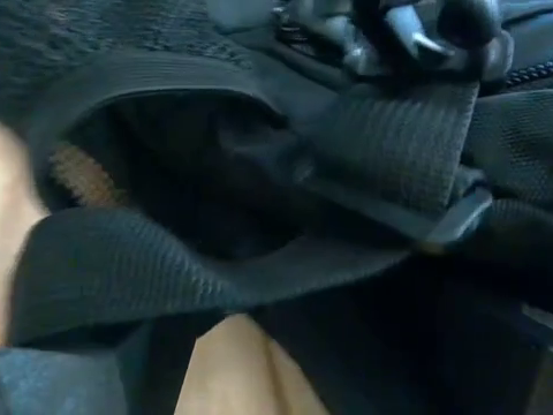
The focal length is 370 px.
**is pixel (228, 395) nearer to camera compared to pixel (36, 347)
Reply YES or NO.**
NO

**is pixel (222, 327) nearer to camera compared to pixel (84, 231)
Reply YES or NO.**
NO

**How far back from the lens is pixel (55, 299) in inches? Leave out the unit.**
2.4

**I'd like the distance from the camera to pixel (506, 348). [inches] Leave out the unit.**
2.6

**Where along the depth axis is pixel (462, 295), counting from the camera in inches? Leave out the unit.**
3.1

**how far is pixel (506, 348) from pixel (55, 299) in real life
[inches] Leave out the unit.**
3.1

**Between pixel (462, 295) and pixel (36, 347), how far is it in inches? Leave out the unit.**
3.1

